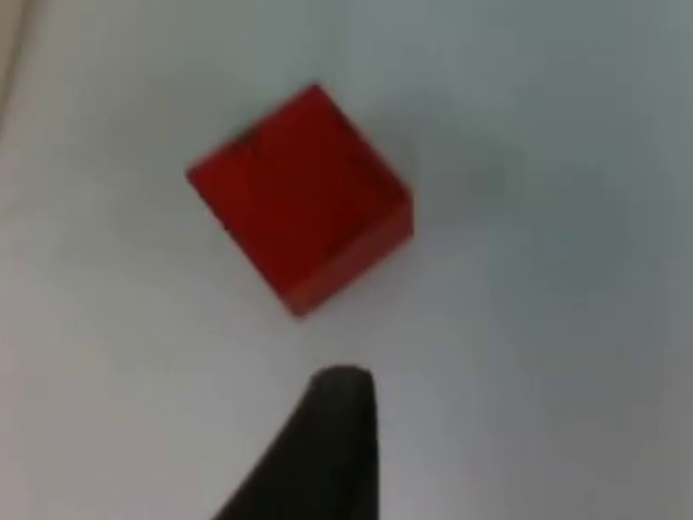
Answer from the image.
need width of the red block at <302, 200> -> 4.8 cm
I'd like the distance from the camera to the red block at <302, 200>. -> 32.3 cm
